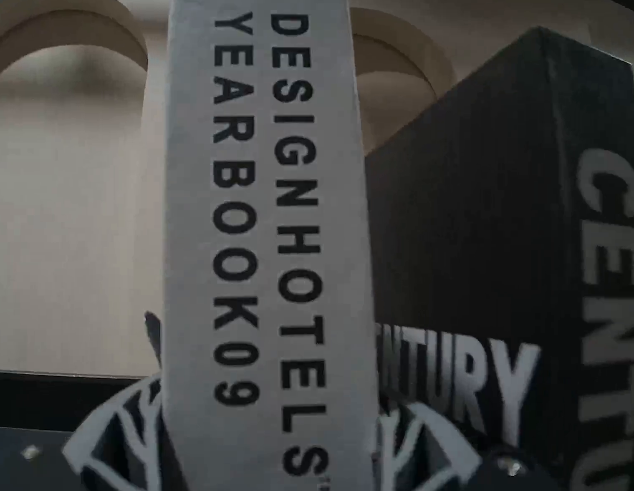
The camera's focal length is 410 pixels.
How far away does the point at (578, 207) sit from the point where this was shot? In this image, the depth of the point at (578, 207) is roughly 11.3 centimetres.
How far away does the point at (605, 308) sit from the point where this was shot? In this image, the depth of the point at (605, 308) is roughly 11.2 centimetres.
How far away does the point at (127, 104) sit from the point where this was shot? In this image, the depth of the point at (127, 104) is roughly 158.4 centimetres.
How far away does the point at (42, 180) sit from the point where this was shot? In this image, the depth of the point at (42, 180) is roughly 146.2 centimetres.
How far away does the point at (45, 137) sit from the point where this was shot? In this image, the depth of the point at (45, 137) is roughly 148.7 centimetres.
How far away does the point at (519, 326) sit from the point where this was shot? In this image, the depth of the point at (519, 326) is roughly 12.0 centimetres.
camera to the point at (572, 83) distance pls Looking through the camera, the point at (572, 83) is about 11.7 centimetres away.
